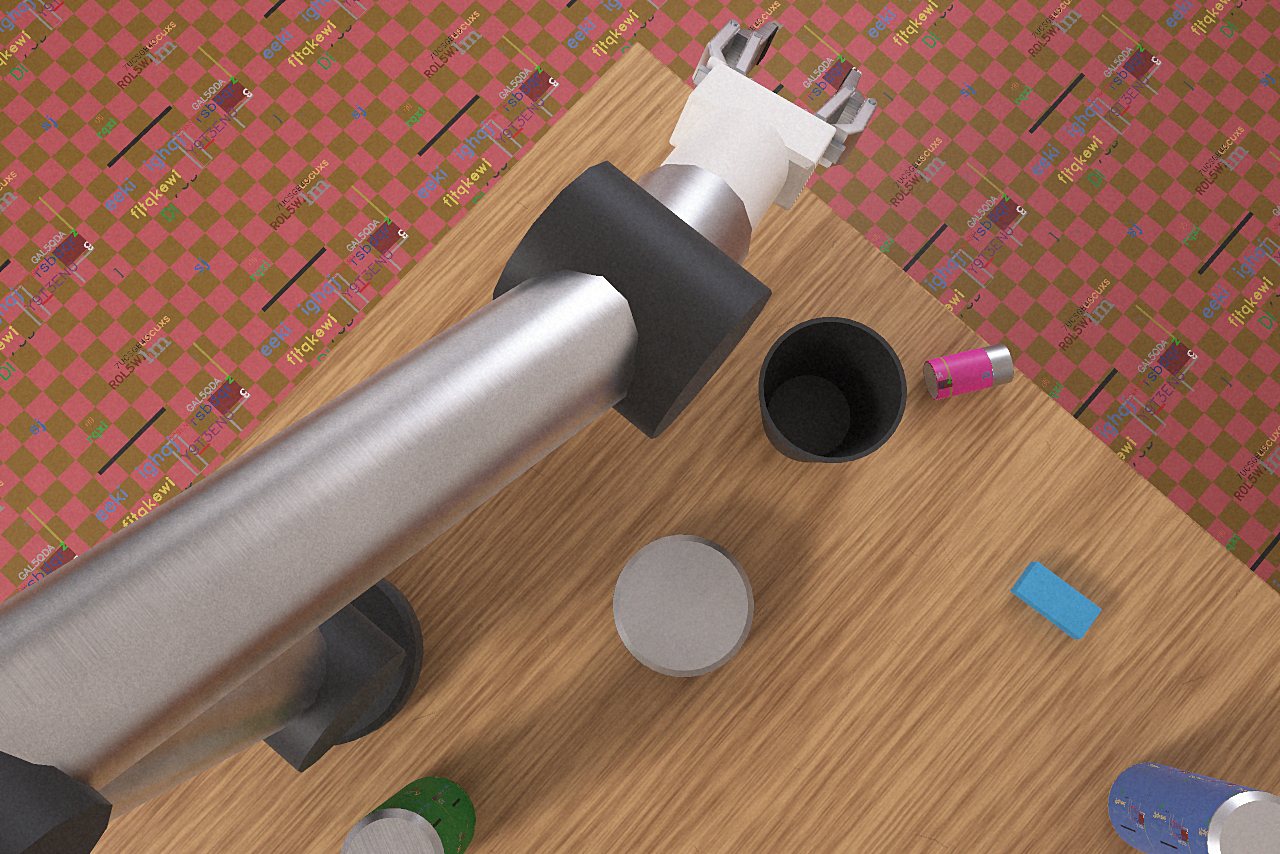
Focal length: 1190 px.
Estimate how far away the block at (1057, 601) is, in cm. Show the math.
Actual span ~ 5.1 cm
Opposite edges: (1022, 575), (1089, 625)
Span in pixels = sqrt((1089 - 1022)**2 + (625 - 575)**2) = 84 px
Depth = focal length * actual span / span in pixels = 1190 * 5.1 / 84 = 72.2 cm
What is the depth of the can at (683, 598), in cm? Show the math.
Actual span ~ 8.3 cm
Opposite edges: (683, 535), (683, 676)
Span in pixels = 676 - 535 = 141 px
Depth = focal length * actual span / span in pixels = 1190 * 8.3 / 141 = 70.0 cm
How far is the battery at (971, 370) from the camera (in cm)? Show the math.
Actual span ~ 5.5 cm
Opposite edges: (925, 381), (1011, 361)
Span in pixels = sqrt((1011 - 925)**2 + (381 - 361)**2) = 88 px
Depth = focal length * actual span / span in pixels = 1190 * 5.5 / 88 = 74.4 cm
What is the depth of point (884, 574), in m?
0.751
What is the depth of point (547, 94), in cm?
144.5
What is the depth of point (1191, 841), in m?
0.619
